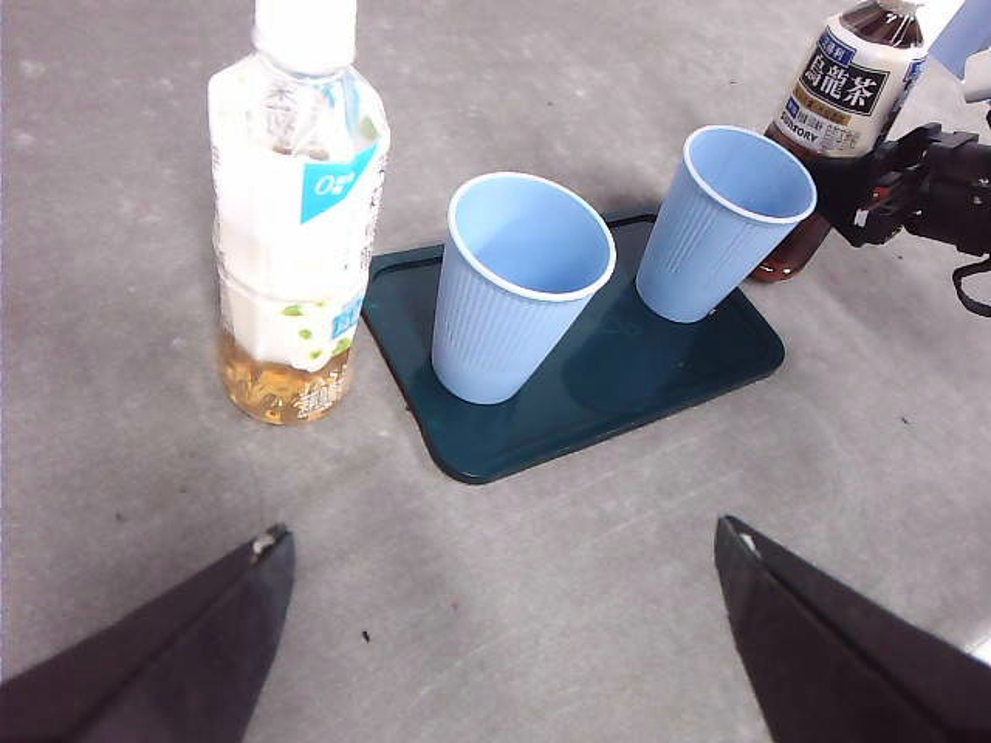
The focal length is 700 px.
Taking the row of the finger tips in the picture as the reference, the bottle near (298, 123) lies above it.
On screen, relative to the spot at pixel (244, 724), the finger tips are higher.
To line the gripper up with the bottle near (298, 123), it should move 0.071 m to the left and 0.067 m up.
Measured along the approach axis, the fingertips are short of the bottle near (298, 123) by 0.146 m.
